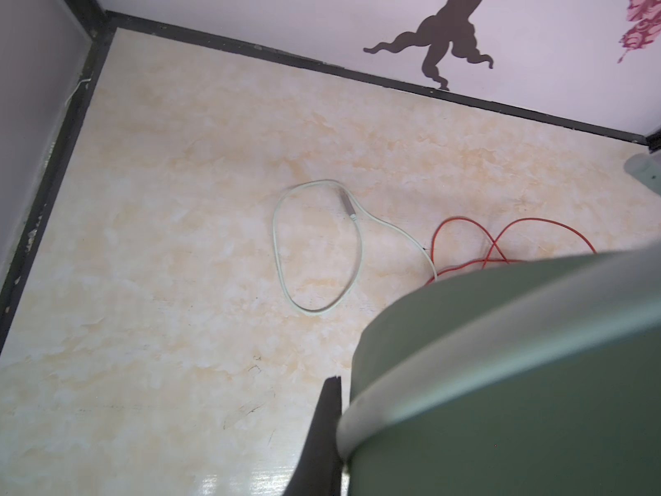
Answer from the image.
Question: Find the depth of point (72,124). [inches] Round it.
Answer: 17 in, roughly.

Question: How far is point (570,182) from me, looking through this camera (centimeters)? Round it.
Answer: It's 53 cm away.

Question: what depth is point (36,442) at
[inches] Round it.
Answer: Somewhere near 13 in.

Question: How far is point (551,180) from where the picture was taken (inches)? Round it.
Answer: 21 in, roughly.

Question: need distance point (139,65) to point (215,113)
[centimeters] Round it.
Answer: The distance is about 14 cm.

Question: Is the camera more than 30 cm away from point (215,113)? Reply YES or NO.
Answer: YES.

